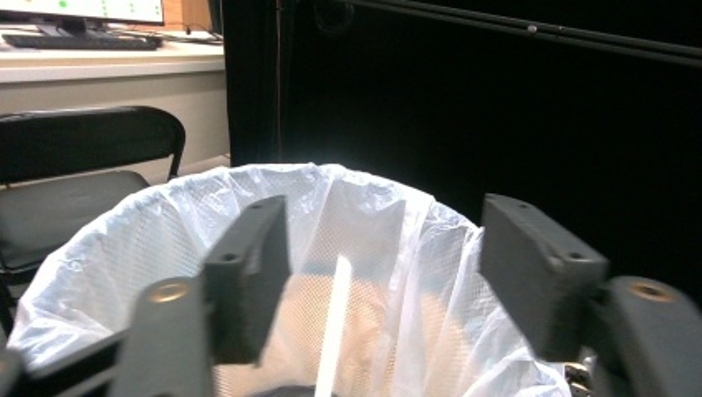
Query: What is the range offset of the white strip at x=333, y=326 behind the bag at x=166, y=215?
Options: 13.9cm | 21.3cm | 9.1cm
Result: 9.1cm
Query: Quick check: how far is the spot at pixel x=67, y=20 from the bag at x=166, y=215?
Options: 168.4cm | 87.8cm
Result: 168.4cm
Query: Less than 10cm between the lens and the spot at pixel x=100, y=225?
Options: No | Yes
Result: No
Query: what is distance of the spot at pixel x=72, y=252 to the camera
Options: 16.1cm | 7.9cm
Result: 16.1cm
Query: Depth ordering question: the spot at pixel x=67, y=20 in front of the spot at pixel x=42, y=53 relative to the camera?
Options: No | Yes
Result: No
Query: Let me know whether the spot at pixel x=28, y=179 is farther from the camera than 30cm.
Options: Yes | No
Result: Yes
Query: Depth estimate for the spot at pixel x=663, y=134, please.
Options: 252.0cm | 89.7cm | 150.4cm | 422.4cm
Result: 89.7cm
